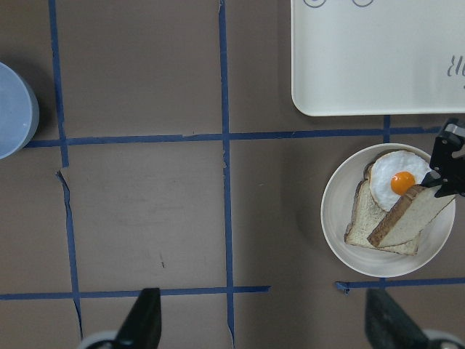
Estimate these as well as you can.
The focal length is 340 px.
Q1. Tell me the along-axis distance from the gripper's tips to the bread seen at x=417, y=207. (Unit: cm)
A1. 26.3 cm

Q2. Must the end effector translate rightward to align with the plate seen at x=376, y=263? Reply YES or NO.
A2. YES

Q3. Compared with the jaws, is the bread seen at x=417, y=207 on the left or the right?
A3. right

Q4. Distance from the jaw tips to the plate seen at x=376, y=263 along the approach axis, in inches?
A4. 13.6 in

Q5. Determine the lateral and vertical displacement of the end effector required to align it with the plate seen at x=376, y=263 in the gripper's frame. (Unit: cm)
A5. right 20.6 cm, down 11.5 cm

